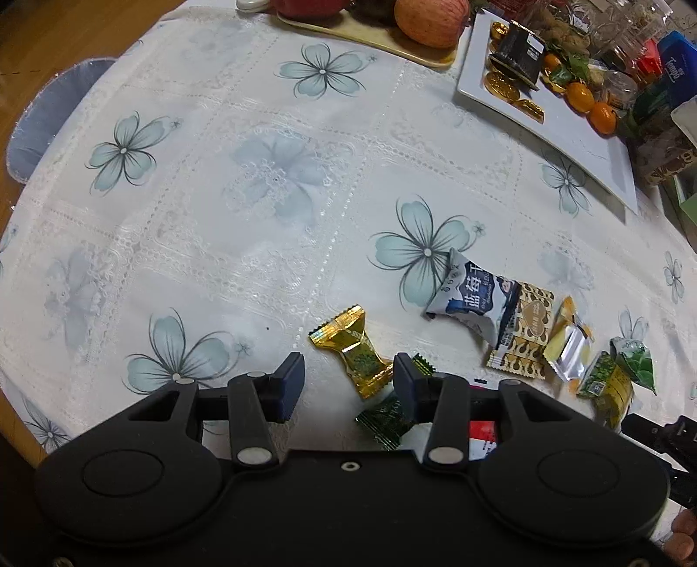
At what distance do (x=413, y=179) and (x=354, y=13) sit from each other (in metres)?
0.224

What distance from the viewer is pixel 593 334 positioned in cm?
23.0

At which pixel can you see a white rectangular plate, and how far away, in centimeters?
(579,144), 27.3 centimeters

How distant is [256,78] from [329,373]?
238 millimetres

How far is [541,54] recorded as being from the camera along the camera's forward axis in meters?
0.272

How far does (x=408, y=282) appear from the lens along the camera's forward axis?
210 mm

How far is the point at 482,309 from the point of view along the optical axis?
186 mm

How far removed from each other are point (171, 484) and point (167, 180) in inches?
8.35

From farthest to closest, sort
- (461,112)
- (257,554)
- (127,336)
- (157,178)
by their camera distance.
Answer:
1. (461,112)
2. (157,178)
3. (127,336)
4. (257,554)

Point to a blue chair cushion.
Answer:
(47, 122)

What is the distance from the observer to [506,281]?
0.643ft

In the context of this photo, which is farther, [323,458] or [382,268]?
[382,268]

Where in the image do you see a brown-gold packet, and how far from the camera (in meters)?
(525, 336), 0.196 meters

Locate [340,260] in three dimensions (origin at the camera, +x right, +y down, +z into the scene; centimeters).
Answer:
(-0.7, -1.5, 20.5)

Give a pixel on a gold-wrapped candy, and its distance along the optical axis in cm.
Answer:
[353, 353], 18.8 cm

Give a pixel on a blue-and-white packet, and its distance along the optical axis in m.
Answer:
(472, 300), 0.188 m

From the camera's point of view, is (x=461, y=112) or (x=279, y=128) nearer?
(x=279, y=128)

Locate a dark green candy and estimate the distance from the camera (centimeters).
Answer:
(386, 418), 18.0 centimeters

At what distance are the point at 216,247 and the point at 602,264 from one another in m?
0.333

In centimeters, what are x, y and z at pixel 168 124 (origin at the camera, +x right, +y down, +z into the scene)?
(-14.5, -12.6, 20.5)

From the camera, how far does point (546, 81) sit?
0.284 meters

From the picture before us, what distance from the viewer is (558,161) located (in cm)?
26.2

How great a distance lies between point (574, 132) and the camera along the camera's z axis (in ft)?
0.905
